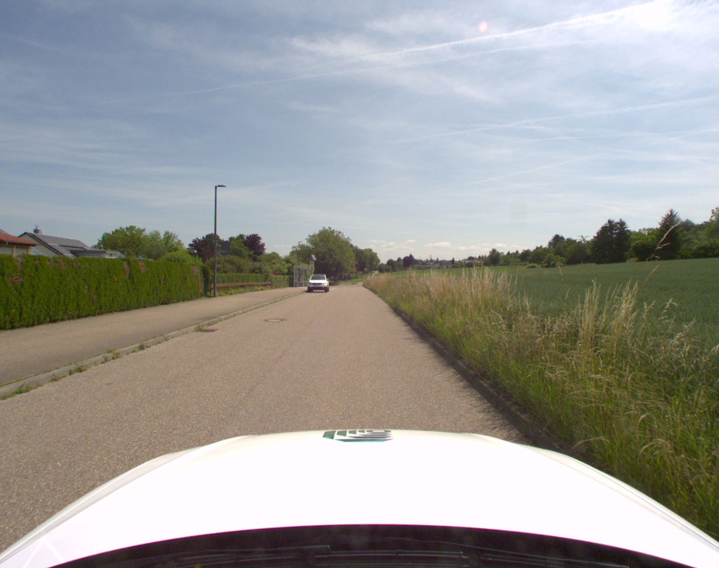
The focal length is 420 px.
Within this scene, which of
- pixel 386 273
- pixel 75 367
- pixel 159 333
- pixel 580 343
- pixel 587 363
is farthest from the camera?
pixel 386 273

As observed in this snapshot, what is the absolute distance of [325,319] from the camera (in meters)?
14.2

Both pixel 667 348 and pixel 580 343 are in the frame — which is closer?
pixel 667 348

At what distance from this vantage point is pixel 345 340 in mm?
9542

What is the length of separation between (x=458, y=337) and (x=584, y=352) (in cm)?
333

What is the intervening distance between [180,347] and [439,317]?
5612 millimetres

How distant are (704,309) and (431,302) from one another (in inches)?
207

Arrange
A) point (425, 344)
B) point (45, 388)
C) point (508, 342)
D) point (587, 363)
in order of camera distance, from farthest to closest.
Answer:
1. point (425, 344)
2. point (45, 388)
3. point (508, 342)
4. point (587, 363)

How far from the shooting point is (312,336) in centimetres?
1033

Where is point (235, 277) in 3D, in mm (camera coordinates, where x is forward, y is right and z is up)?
(28140, -8472, 450)

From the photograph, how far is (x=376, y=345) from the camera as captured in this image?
29.5ft

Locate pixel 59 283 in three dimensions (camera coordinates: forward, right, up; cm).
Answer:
(1107, -811, 1)

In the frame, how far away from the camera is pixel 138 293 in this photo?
15.0 meters

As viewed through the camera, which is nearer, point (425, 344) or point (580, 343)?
point (580, 343)

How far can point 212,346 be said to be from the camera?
889 cm

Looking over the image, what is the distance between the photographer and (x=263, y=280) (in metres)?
36.9

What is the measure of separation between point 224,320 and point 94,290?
155 inches

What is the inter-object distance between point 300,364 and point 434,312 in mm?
3580

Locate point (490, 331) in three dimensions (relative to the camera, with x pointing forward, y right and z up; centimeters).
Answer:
(603, 186, -67)

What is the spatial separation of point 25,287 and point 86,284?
7.71 ft

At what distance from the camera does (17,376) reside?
19.0ft

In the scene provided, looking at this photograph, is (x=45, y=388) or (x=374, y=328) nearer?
(x=45, y=388)

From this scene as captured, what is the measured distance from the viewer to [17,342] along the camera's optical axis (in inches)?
322
